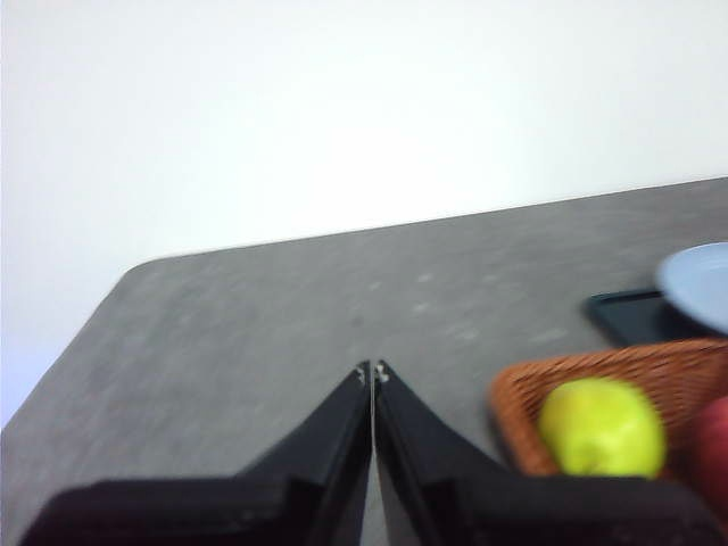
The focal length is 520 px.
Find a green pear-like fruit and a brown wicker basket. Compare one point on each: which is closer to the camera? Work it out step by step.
Green pear-like fruit: pixel (601, 428), depth ≈ 30.0 cm
Brown wicker basket: pixel (614, 371), depth ≈ 38.0 cm
Comparison: 30.0 < 38.0
Closer to the camera: green pear-like fruit
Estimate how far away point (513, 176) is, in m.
0.803
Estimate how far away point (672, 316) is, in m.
0.515
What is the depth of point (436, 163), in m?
0.780
